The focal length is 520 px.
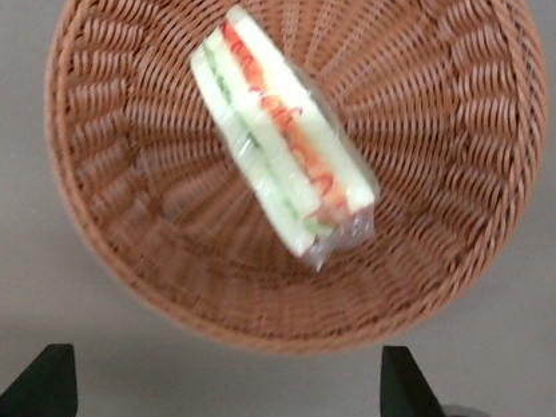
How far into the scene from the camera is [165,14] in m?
0.32

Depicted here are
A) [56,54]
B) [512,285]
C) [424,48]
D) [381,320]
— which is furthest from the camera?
[512,285]

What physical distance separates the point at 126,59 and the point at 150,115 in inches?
1.53

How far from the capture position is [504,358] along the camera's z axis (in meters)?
0.41

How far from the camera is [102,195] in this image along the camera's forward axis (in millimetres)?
334

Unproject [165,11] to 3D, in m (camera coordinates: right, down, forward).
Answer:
(-0.072, -0.125, 0.322)

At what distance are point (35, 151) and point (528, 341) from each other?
1.291 feet

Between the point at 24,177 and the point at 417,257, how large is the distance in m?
0.29

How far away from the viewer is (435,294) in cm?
32.8

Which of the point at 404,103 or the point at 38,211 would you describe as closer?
the point at 404,103

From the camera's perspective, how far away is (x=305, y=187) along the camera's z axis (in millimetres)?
242

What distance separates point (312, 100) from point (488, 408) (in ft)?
1.01

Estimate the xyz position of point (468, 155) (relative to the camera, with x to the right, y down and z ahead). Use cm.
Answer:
(12.1, -3.4, 32.9)

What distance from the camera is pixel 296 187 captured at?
243mm

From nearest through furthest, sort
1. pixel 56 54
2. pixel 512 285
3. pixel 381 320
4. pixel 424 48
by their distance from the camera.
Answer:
pixel 56 54, pixel 424 48, pixel 381 320, pixel 512 285

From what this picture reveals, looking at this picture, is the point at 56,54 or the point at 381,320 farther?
the point at 381,320

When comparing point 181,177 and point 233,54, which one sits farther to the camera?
point 181,177

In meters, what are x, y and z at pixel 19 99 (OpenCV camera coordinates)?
(-0.182, -0.077, 0.357)

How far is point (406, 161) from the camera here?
34.4cm

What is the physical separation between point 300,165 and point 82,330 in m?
0.27

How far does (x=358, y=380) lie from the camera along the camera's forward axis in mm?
419

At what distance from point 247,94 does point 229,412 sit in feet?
0.94

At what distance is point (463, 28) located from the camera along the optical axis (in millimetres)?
299
